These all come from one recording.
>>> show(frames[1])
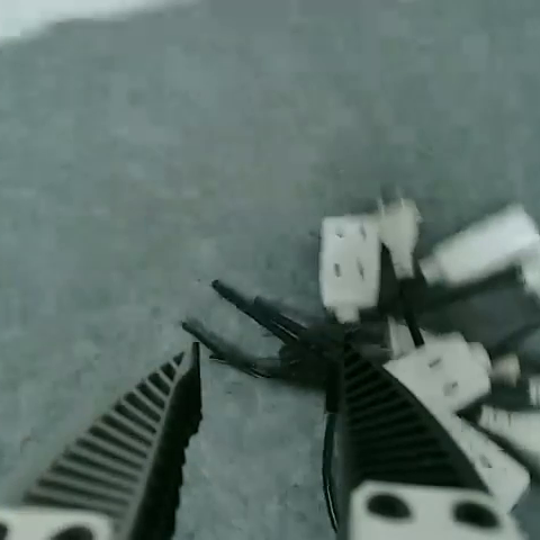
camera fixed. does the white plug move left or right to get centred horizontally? left
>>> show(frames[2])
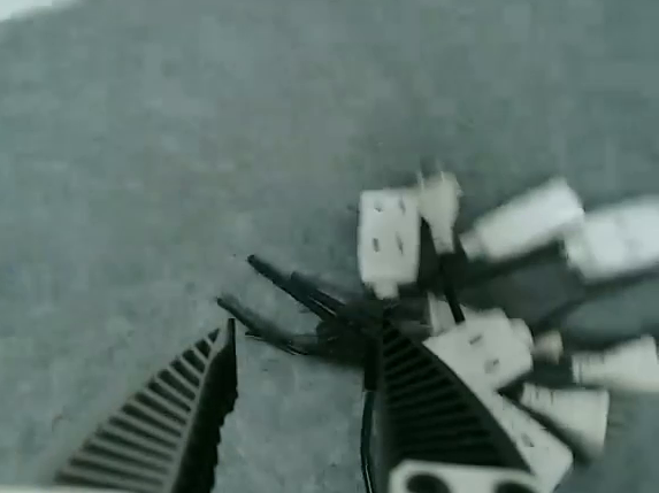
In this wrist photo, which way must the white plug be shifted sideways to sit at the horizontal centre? left
